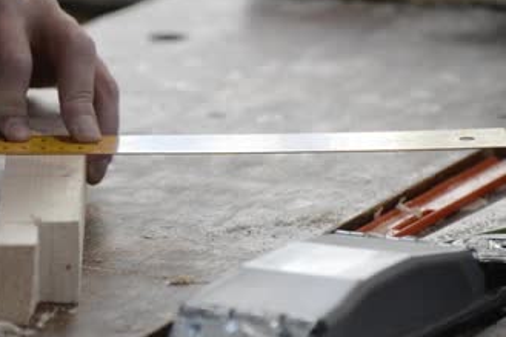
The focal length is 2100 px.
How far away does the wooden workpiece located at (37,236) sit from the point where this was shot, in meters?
1.11
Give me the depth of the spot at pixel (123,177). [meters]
1.35
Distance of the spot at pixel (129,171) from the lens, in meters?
1.36
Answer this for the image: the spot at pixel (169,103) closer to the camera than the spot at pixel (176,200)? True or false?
false
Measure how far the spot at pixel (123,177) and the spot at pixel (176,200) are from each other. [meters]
0.06
